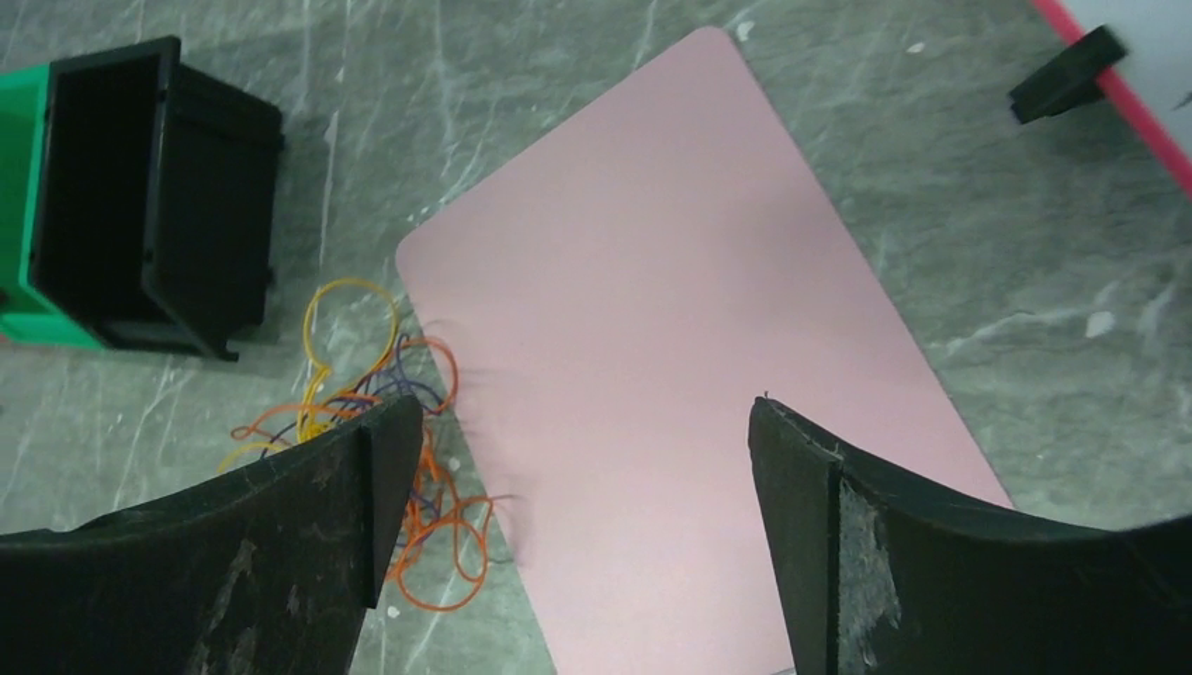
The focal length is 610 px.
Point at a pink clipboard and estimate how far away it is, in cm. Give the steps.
Position in the image: (643, 287)
Edges: (503, 494), (870, 271)
Span in the image = sqrt((870 - 503)**2 + (494 - 271)**2) = 429 px
True span ~ 20.9 cm
Depth = focal length * true span / span in the image = 610 * 20.9 / 429 = 29.7 cm
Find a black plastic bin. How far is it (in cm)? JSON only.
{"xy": [163, 141], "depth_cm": 33.1}
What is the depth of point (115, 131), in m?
0.401
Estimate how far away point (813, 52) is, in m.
0.276
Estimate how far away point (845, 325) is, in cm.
26.1
